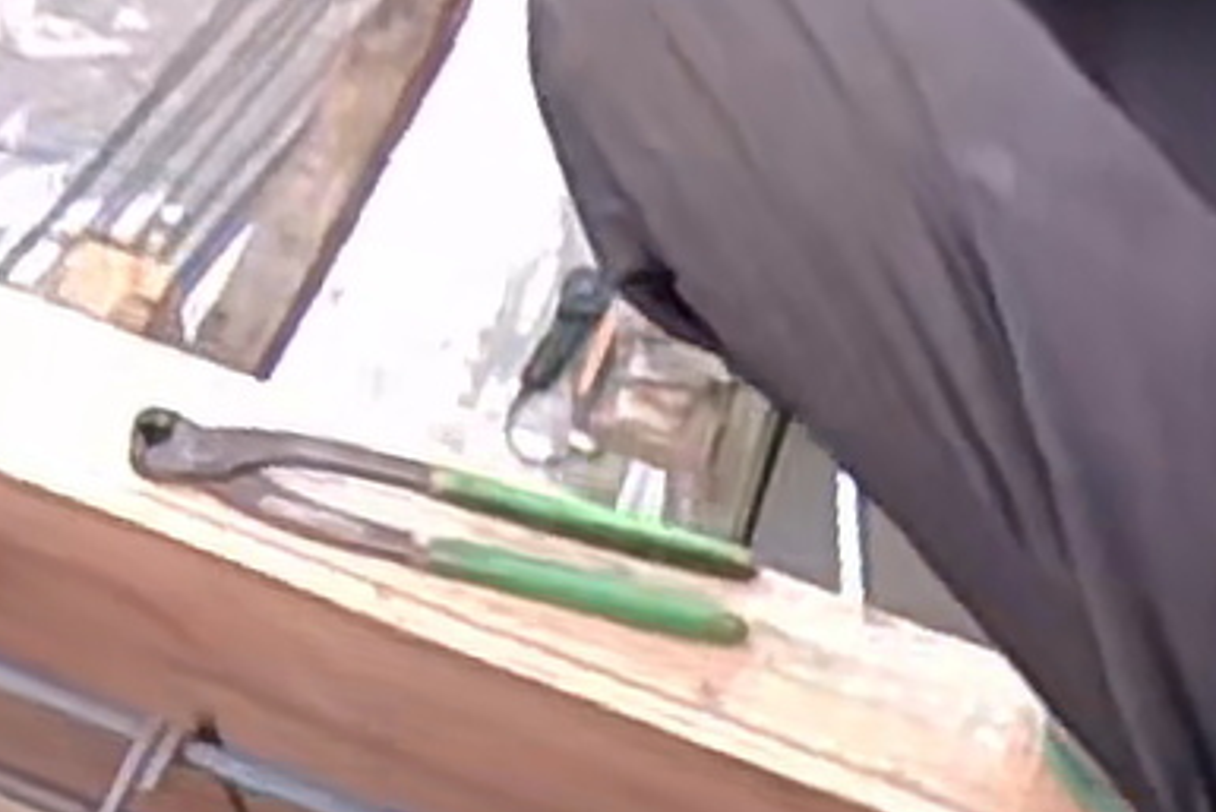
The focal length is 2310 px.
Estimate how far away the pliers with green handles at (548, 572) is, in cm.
80.3
